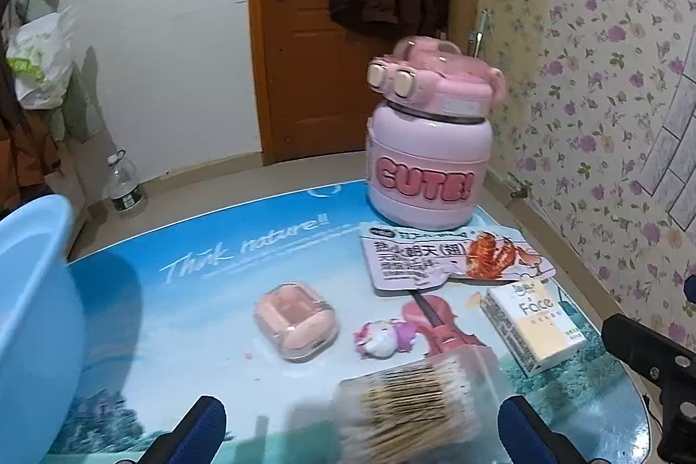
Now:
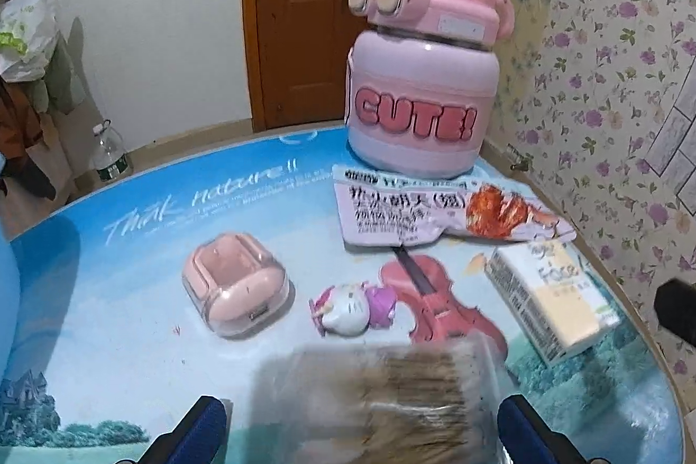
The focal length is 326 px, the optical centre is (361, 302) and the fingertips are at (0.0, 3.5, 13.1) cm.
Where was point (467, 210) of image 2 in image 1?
[466, 257]
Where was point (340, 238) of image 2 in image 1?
[369, 284]
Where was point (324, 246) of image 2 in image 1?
[358, 289]
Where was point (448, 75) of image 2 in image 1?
[450, 149]
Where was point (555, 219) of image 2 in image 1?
[538, 259]
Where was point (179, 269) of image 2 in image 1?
[248, 308]
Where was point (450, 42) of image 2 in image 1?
[452, 119]
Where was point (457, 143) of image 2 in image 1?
[458, 202]
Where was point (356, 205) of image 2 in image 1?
[381, 258]
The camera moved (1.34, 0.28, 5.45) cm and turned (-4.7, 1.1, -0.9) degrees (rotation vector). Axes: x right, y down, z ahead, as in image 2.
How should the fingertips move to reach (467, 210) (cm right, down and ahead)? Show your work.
In image 1: (466, 257)
Lens distortion: too large to triangulate
Depth by eye ≈ 17.9 cm
Right of the camera ≈ 6.2 cm
Down from the camera ≈ -5.4 cm
From the fingertips = (right, down, depth) - fingertips = (6.2, -5.4, 17.9) - (0.0, 3.5, 13.1) = (6.2, -8.9, 4.8) cm
Between the fingers? no
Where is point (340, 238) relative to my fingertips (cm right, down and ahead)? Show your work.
In image 1: (369, 284)
Lens distortion: small
Corrected for the turn = (369, 284) rotated by (4.7, -1.1, 0.9) degrees = (363, 257)
Parallax in x = 363 - 340 = 23 px
Pixels from centre = 363 - 361 = 2 px
Depth = (focal length × move right - pixels from centre × move ahead) / parallax = (326 × 1.34 - 2 × 5.45) / 23 = (436.84 - 10.9) / 23 = 425.94 / 23 = 18.5 cm
Right of the camera = (x - centre x) × depth / focal length = (340 - 361) × 18.5 / 326 = -1.2 cm
Down from the camera = (y - centre y) × depth / focal length = (238 - 302) × 18.5 / 326 = -3.6 cm
From the fingertips = (right, down, depth) - fingertips = (-1.2, -3.6, 18.5) - (0.0, 3.5, 13.1) = (-1.2, -7.1, 5.4) cm
Between the fingers? no
